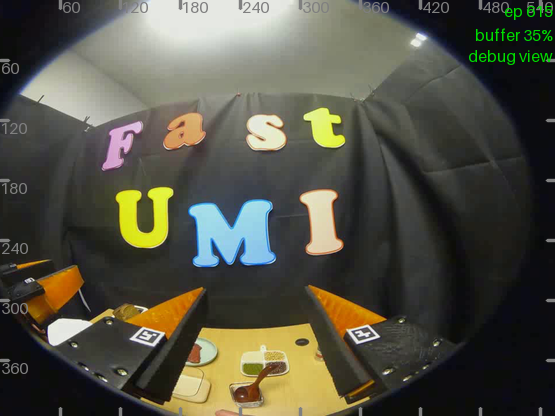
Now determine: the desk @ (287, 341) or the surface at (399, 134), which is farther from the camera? The surface at (399, 134)
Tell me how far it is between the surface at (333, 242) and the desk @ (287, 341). 48.6 centimeters
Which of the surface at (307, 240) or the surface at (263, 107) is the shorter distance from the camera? The surface at (307, 240)
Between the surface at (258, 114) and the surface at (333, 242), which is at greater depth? The surface at (258, 114)
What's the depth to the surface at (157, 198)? 69.5 centimeters
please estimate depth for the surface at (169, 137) 75.8 centimeters
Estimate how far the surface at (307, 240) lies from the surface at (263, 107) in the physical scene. 79.1 centimeters
